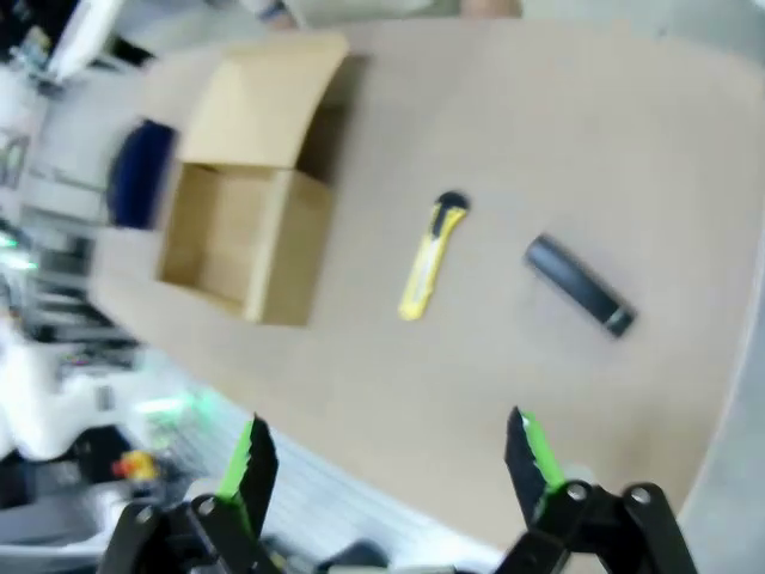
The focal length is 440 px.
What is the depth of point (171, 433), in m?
0.894
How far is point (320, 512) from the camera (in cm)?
70.3
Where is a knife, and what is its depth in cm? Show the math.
Location: (430, 256)
Edge pixels: (404, 318), (458, 191)
Apparent span = √((458 − 404)² + (318 − 191)²) = 138 px
Real span ≈ 15.1 cm
Distance = focal length × real span ÷ apparent span = 440 × 15.1 ÷ 138 = 48.1 cm
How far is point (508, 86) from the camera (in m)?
0.437
